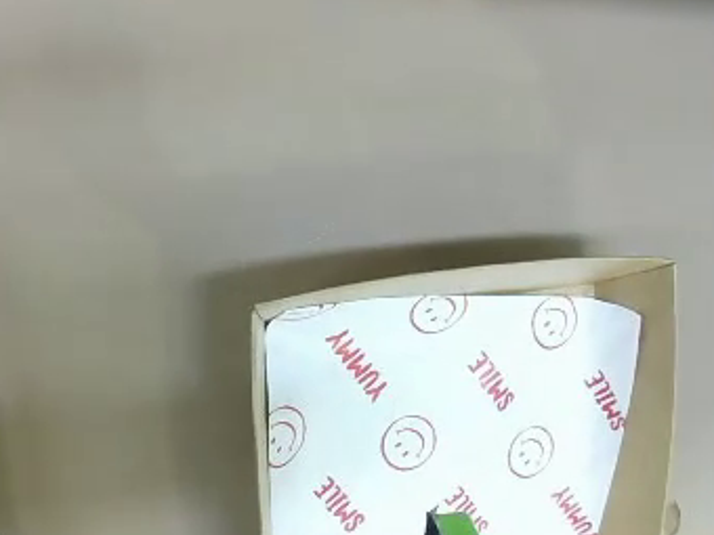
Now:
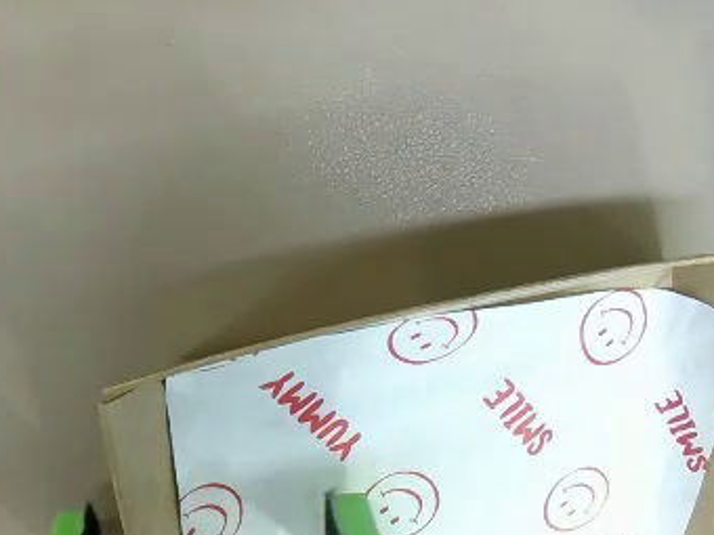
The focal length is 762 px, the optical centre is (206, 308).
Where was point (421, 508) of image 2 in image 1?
[423, 446]
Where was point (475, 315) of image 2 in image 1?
[466, 300]
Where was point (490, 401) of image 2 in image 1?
[472, 367]
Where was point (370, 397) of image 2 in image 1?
[395, 356]
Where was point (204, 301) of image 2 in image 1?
[291, 279]
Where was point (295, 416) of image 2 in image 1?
[345, 364]
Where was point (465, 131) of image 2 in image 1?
[459, 182]
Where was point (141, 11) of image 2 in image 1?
[268, 86]
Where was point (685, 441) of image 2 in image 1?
[607, 408]
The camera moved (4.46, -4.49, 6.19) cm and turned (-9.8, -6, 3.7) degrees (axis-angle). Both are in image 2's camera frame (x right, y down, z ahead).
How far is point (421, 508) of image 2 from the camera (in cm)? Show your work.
In image 1: (423, 446)
Lens distortion: too large to triangulate
Depth by eye ≈ 15.9 cm
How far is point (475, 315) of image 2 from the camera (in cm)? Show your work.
In image 1: (466, 300)
Lens distortion: too large to triangulate
Depth by eye ≈ 14.4 cm
